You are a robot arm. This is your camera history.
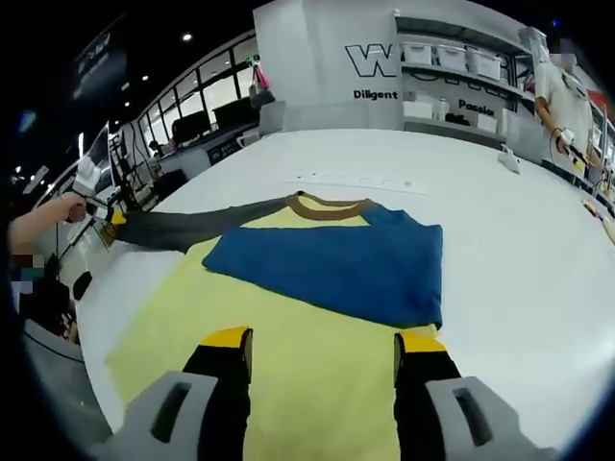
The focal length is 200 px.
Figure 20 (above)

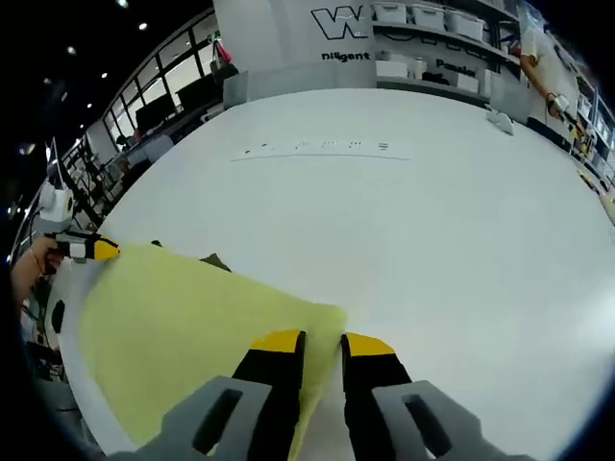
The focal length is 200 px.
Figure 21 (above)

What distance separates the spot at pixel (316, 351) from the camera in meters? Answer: Approximately 0.110 m.
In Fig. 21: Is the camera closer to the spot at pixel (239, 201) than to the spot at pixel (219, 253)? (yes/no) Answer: No.
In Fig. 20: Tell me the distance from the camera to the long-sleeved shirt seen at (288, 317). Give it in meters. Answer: Approximately 0.182 m.
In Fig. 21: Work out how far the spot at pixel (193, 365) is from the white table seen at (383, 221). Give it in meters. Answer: Approximately 0.199 m.
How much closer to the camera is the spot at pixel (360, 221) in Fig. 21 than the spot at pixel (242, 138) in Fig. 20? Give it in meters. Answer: 1.803 m.
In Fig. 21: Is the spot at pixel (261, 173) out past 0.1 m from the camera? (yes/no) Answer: Yes.
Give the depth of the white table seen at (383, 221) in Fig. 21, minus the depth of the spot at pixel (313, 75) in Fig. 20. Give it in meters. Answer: -1.643 m.
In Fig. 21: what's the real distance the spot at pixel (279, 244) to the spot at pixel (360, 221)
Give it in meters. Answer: Approximately 0.076 m.
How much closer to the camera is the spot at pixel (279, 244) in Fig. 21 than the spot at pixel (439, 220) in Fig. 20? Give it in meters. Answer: 0.085 m.
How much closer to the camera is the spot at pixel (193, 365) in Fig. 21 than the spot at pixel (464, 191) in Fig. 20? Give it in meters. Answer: 0.213 m.
